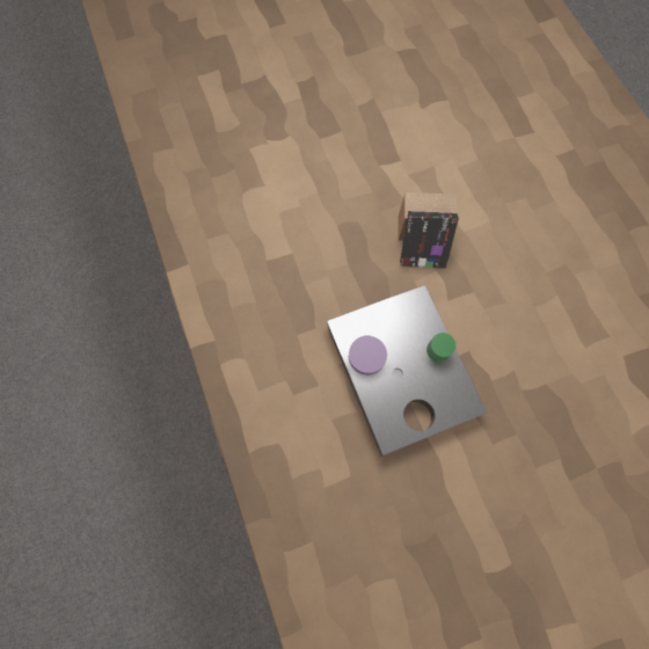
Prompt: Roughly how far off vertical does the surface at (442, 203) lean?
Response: 90 degrees.

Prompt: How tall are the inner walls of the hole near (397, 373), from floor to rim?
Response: 6 mm.

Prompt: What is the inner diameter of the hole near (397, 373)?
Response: 14 mm.

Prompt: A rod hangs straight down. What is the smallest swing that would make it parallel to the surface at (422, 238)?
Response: 28 degrees.

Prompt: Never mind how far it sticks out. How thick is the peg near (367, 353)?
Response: 48 mm.

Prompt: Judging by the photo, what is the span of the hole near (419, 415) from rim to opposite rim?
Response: 38 mm.

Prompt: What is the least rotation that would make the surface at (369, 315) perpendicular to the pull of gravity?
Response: 0 degrees.

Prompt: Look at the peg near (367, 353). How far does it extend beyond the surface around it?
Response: 12 mm.

